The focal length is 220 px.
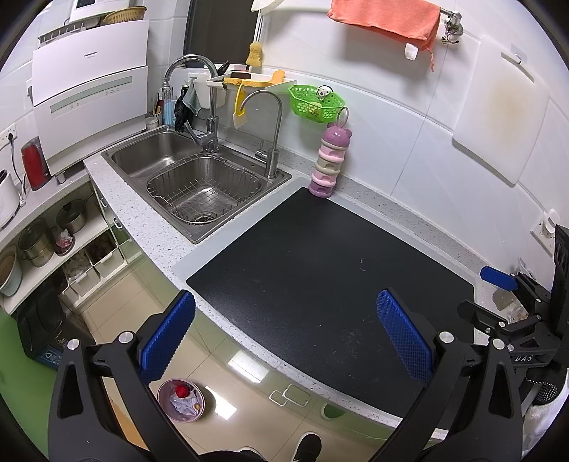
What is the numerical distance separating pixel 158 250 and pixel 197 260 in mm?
95

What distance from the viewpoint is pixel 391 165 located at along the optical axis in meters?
0.56

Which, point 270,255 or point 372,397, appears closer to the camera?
point 372,397

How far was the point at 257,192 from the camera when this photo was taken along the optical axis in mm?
615

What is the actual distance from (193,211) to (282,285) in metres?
0.47

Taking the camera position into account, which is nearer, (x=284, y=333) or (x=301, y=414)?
(x=284, y=333)

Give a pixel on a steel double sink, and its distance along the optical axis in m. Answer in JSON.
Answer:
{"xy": [199, 185], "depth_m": 0.778}

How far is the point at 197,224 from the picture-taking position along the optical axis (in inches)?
19.53

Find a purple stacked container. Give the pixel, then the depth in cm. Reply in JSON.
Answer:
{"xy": [328, 164], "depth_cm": 57.4}

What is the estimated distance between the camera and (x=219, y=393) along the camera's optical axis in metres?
0.82

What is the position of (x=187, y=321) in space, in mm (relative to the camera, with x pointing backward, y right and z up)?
(-97, -49, -46)

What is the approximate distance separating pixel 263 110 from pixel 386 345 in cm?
77.9

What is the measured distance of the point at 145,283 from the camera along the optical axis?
116.2 cm

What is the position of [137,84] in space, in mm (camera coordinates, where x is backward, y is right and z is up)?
(-631, -637, 633)

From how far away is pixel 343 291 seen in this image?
1.384 ft

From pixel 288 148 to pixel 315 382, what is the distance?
2.260 feet

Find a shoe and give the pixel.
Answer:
(307,446)

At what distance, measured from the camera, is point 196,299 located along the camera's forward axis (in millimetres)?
359

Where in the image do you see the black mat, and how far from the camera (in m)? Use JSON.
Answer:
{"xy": [320, 269], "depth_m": 0.453}

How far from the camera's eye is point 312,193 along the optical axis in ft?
2.13

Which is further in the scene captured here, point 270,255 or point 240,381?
point 240,381

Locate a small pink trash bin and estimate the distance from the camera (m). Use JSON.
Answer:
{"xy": [181, 399], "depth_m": 0.695}
